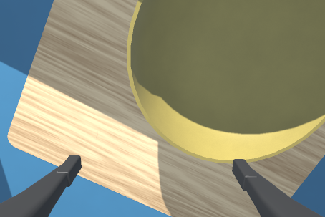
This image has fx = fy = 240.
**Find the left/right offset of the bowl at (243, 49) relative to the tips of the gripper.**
Right by 85 mm.

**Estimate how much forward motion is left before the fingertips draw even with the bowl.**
93 mm.

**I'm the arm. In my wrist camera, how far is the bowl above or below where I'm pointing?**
Up by 77 mm.

